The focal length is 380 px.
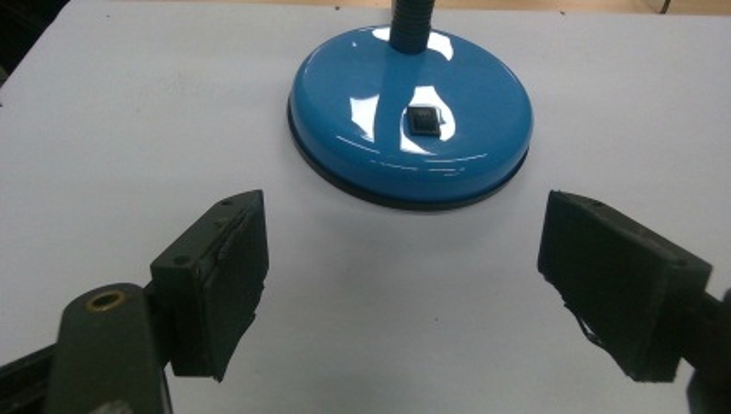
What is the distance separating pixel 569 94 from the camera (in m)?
0.26

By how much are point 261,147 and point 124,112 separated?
8.4 centimetres

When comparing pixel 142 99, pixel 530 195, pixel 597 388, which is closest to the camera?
pixel 597 388

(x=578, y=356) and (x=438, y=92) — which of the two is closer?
(x=578, y=356)

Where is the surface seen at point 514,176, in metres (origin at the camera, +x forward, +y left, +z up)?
(0.208, -0.083, 0.017)

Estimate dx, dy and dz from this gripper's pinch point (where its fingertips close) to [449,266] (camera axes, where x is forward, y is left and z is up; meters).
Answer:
(0.058, -0.028, -0.025)

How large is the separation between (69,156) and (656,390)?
0.28m

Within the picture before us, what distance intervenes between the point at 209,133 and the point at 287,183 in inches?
2.29

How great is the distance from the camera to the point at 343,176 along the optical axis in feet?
0.61

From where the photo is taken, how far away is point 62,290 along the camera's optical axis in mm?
147

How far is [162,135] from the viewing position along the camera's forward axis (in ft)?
0.67

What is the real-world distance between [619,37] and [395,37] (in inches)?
9.00

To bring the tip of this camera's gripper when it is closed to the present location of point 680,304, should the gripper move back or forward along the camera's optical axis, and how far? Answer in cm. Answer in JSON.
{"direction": "back", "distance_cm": 4.6}

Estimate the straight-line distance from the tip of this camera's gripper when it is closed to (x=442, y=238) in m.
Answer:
0.07

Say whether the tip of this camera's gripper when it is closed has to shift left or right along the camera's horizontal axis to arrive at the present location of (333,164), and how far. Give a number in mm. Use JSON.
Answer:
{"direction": "left", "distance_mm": 26}

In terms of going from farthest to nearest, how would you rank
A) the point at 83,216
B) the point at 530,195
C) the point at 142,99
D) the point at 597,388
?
the point at 142,99 → the point at 530,195 → the point at 83,216 → the point at 597,388

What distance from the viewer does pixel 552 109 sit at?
25.0 cm

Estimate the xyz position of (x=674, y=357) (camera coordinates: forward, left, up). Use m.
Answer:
(0.067, -0.056, -0.027)

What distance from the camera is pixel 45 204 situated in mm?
171

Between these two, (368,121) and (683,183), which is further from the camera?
(683,183)

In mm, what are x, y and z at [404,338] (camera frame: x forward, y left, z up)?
(147, -15, -52)

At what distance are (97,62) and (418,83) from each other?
0.21 m

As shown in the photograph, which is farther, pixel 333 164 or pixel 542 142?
pixel 542 142

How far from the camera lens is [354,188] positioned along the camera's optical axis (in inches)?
7.36

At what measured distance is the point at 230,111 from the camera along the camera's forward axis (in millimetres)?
221

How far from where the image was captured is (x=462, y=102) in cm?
20.4

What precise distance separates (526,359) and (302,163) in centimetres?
13.9
